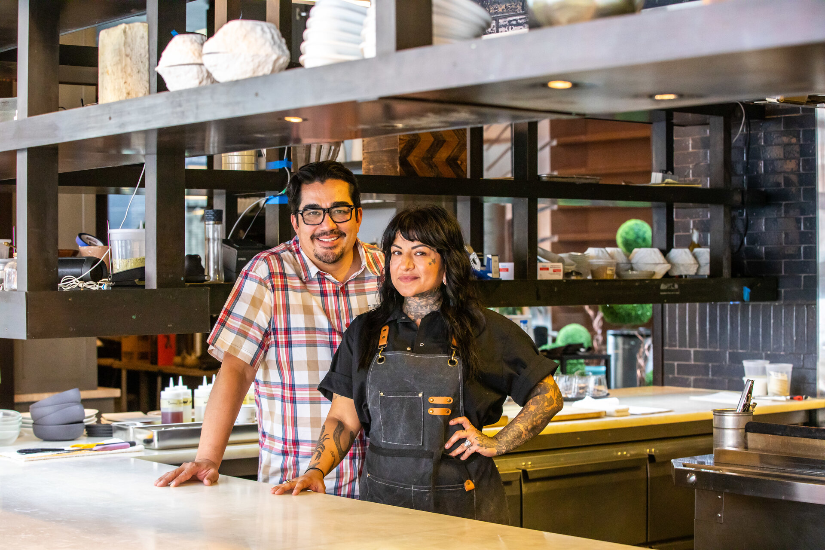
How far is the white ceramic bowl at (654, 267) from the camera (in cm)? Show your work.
Opposite edges: (633, 269), (671, 266)
Actual span ≈ 21.0 cm
Apparent span = sqrt((671 - 633)^2 + (269 - 266)^2) = 38 px
Focal length ≈ 920 px
Depth = focal length * actual span / apparent span = 920 * 21.0 / 38 = 508.4 cm
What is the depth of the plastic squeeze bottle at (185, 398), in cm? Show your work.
Opposite edges: (182, 376), (188, 422)
Actual span ≈ 20.3 cm
Apparent span = sqrt((188 - 182)^2 + (422 - 376)^2) = 46 px
Depth = focal length * actual span / apparent span = 920 * 20.3 / 46 = 406.0 cm
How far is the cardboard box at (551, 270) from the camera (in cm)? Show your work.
Opposite edges: (537, 271), (563, 271)
Actual span ≈ 12.9 cm
Apparent span = 563 - 537 = 26 px
Depth = focal length * actual span / apparent span = 920 * 12.9 / 26 = 456.5 cm
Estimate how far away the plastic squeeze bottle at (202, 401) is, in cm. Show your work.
Opposite edges: (206, 377), (194, 421)
Actual span ≈ 20.2 cm
Apparent span = sqrt((206 - 194)^2 + (421 - 377)^2) = 46 px
Depth = focal length * actual span / apparent span = 920 * 20.2 / 46 = 404.0 cm
